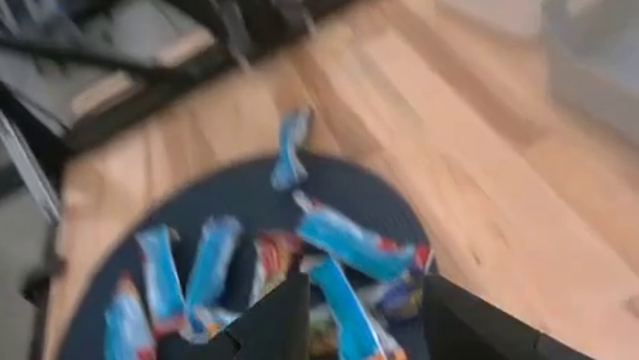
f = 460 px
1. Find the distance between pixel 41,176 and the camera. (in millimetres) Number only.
625
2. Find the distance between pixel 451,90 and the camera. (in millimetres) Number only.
480
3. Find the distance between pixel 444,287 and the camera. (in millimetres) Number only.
95
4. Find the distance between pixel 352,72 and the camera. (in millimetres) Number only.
566
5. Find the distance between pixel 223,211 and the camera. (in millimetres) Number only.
487
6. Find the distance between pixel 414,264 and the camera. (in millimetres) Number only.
341
